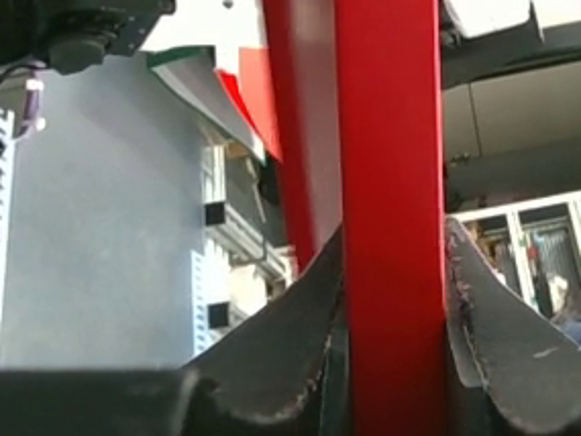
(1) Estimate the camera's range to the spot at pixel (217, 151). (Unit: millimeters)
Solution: 1058 millimeters.
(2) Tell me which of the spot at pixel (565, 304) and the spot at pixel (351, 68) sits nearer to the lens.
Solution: The spot at pixel (351, 68).
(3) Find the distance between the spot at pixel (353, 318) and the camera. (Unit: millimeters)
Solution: 95 millimeters.
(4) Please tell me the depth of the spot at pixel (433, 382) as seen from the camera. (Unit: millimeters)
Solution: 97 millimeters.
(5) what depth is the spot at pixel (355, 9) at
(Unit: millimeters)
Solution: 88 millimeters.
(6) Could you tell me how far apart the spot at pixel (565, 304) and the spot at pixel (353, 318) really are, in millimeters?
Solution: 3765 millimeters.
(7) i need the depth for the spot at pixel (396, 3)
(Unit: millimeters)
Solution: 88 millimeters.
